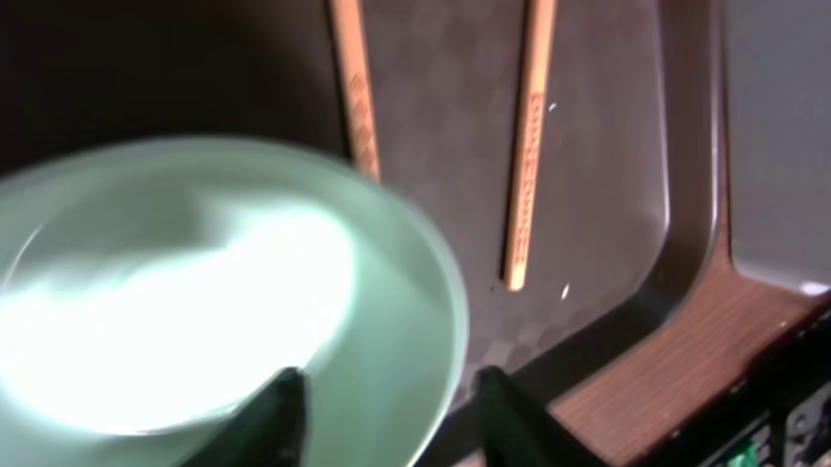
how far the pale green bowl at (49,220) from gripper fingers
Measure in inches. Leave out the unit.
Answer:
3.3
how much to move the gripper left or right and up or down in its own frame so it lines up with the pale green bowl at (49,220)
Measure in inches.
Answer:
left: 3.0, up: 1.1
